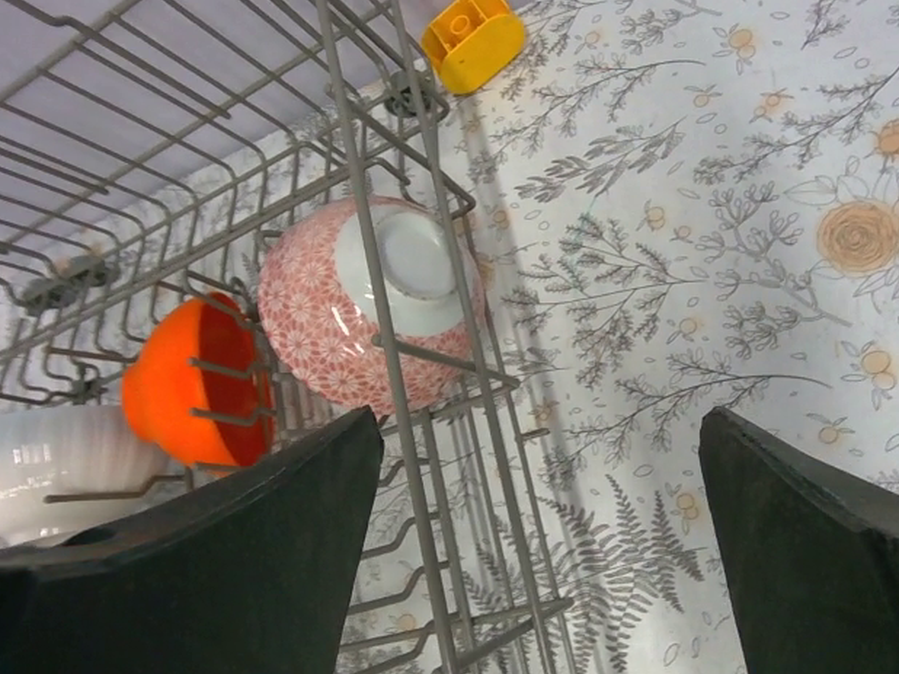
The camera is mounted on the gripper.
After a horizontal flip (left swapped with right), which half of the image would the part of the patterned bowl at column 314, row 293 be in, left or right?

right

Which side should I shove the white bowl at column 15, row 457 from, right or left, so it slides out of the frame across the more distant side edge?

left

